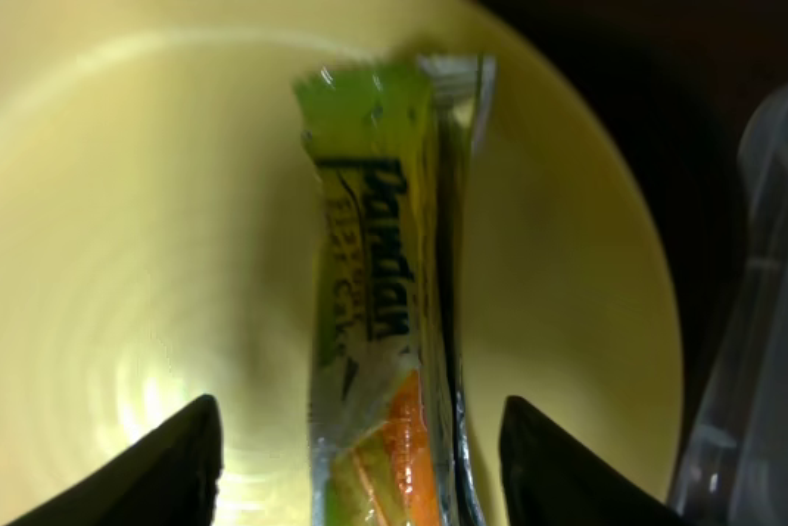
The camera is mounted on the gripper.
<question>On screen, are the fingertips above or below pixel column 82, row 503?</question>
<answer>The fingertips appear above pixel column 82, row 503 in the shot.</answer>
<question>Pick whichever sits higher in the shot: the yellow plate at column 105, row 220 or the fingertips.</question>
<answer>In the shot, the yellow plate at column 105, row 220 appears higher than the fingertips.</answer>
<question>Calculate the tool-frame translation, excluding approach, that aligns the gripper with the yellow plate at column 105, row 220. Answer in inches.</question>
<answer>The gripper should go 2.3 inches to the left and 1.3 inches up.</answer>
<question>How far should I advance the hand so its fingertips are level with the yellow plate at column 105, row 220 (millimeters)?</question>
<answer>Roughly 33 millimeters ahead of the tips.</answer>
